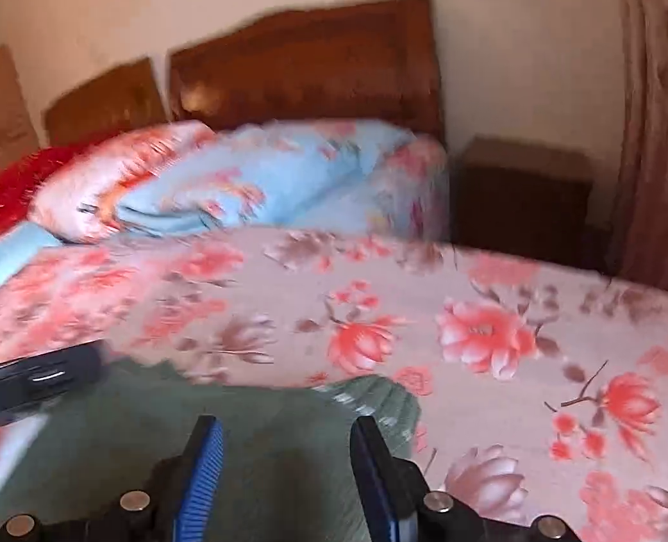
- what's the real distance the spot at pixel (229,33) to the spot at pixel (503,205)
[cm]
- 147 centimetres
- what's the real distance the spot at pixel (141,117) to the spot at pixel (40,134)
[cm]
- 202 centimetres
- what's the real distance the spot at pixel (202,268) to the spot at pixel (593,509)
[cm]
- 42 centimetres
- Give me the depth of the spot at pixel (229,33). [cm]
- 164 centimetres
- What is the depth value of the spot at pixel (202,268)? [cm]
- 42 centimetres
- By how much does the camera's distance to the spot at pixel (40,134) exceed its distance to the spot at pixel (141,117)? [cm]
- 87 centimetres
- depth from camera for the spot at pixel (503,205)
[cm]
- 122 centimetres
